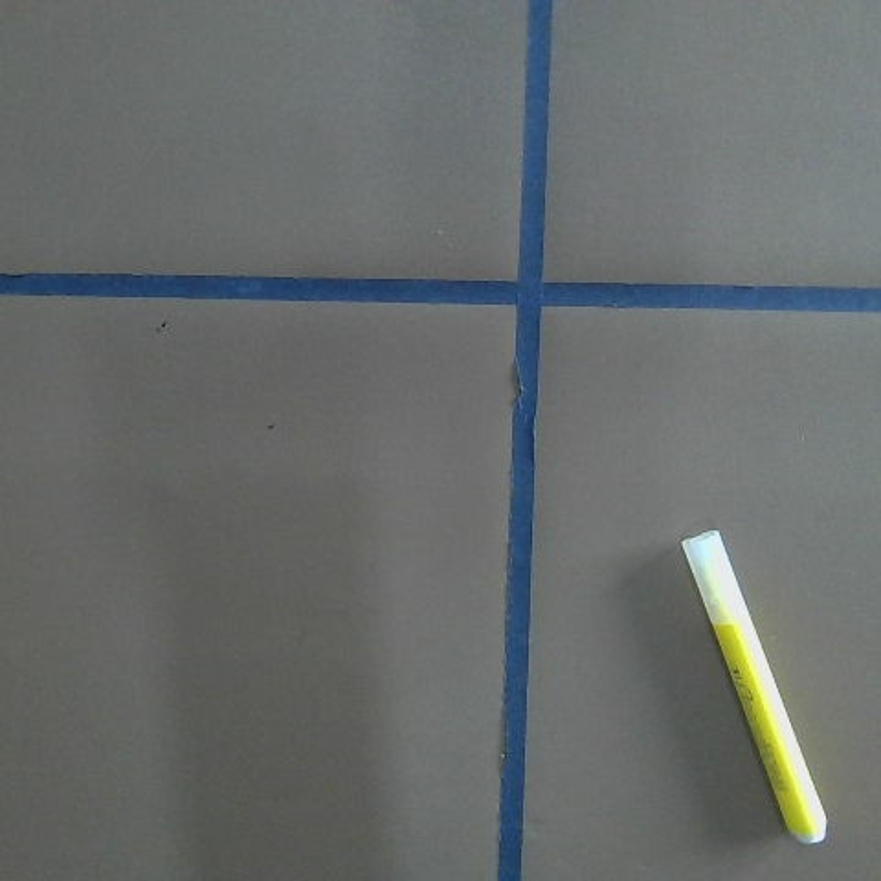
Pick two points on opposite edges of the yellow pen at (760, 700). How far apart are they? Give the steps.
Actual span ~ 13.3 cm
Edges: (699, 536), (813, 840)
Apparent span = sqrt((813 - 699)**2 + (840 - 536)**2) = 325 px
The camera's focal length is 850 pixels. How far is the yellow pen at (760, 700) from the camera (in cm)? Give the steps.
Distance = focal length * actual span / apparent span = 850 * 13.3 / 325 = 34.8 cm
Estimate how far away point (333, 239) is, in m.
0.366
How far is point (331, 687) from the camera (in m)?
0.369
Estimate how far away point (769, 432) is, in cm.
35.7
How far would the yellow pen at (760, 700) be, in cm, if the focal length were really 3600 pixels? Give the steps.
Distance = focal length * actual span / apparent span = 3600 * 13.3 / 325 = 147.3 cm
